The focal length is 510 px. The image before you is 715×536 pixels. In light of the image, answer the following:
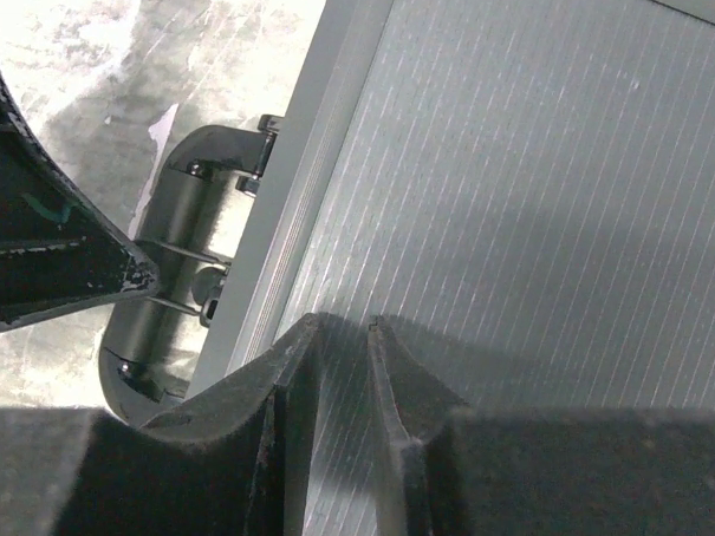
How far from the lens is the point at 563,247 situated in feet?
0.502

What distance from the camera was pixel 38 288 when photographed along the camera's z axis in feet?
0.579

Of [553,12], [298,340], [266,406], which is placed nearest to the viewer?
[266,406]

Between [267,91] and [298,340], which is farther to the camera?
[267,91]

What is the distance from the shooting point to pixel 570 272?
15.3 centimetres

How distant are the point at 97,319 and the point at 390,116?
0.181m

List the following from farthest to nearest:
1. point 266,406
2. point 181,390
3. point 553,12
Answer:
1. point 181,390
2. point 553,12
3. point 266,406

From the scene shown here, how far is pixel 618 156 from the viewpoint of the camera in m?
0.153

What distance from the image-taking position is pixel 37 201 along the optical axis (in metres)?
0.171

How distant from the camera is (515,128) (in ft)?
0.500

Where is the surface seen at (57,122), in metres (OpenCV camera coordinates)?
(-0.145, -0.070, 0.246)

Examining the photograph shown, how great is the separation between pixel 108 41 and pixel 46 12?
32 millimetres

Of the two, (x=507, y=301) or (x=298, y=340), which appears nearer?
(x=298, y=340)

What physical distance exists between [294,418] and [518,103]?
112mm

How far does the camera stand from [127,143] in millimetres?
247

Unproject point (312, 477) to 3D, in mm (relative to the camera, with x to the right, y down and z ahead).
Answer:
(-13, 62, 152)

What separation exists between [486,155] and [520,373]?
6.6cm

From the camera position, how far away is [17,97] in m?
0.245

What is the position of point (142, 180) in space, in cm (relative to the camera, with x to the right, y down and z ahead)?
(-10.4, -4.3, 24.8)

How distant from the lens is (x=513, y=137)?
0.500ft

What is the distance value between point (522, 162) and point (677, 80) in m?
0.054

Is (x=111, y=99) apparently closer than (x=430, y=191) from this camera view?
No

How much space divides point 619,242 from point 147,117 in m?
0.214
